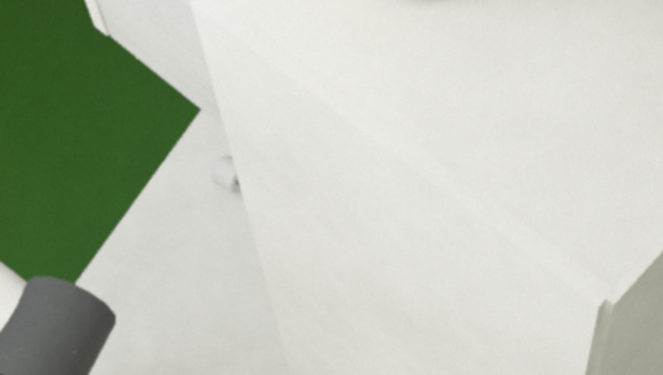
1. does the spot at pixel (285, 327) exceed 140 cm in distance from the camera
No
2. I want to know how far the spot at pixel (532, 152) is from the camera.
45.5 cm
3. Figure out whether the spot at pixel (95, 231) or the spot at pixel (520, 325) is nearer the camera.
The spot at pixel (520, 325)
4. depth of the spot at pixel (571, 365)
46.4 cm
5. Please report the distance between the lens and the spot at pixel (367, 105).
47.6 cm
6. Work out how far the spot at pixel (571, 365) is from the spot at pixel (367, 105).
13.7 cm
